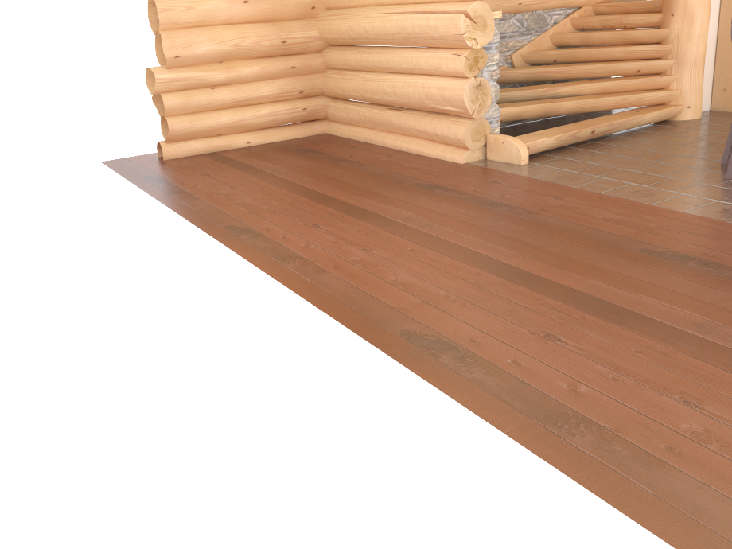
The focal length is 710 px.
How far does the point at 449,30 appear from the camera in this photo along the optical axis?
7.14 meters

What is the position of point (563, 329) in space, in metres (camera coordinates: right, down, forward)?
(1.04, 0.29, 3.72)

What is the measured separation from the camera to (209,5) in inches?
343

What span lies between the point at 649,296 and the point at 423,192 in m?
2.86

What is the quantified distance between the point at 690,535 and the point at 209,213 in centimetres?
499

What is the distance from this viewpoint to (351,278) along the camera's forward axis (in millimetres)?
4636

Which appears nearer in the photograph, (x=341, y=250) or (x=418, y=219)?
(x=341, y=250)

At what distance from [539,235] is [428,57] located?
3.31 m

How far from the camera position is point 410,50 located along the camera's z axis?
7.99 meters

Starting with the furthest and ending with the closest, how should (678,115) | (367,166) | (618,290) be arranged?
(678,115) → (367,166) → (618,290)

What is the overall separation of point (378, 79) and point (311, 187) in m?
2.31

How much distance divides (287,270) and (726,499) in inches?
123

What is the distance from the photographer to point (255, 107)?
9.40m

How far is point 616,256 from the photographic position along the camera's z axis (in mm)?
4645

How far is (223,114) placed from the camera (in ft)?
30.1

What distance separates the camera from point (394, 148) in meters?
8.55

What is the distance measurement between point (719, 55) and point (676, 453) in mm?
8120

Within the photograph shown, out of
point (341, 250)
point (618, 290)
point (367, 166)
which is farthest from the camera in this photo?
point (367, 166)

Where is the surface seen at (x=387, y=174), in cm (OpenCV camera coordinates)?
(23, -104, 732)

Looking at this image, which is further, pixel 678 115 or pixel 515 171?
pixel 678 115

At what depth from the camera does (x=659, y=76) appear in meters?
8.73

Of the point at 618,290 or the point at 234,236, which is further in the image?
the point at 234,236

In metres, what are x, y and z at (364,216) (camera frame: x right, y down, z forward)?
(-0.02, -0.49, 5.94)
